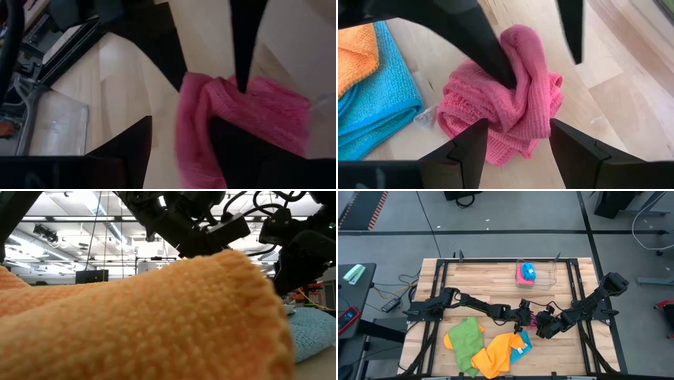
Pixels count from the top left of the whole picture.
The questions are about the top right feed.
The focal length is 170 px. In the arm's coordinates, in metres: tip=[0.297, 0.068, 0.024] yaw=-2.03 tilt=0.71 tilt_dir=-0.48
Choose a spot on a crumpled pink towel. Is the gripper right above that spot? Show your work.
Crumpled pink towel: pixel (506, 109)
Going straight down, the gripper lands at: (520, 124)
Offset right in the image ~ -0.010 m
Offset up in the image ~ 0.005 m
Image right, in the arm's axes = (cos(yaw), sin(yaw)) = (cos(-2.03), sin(-2.03)) = (-0.443, -0.896)
Image up, in the arm's axes = (-sin(yaw), cos(yaw)) = (0.896, -0.443)
Move = offset right * image right + offset up * image up = -0.010 * (-0.443, -0.896) + 0.005 * (0.896, -0.443) = (0.009, 0.007) m
New position = tip + move = (0.297, 0.068) + (0.009, 0.007) = (0.306, 0.075) m
Length of the move = sqrt(0.009**2 + 0.007**2) = 0.011 m
Lined up (within 0.02 m)? 0.011 < 0.02, so yes
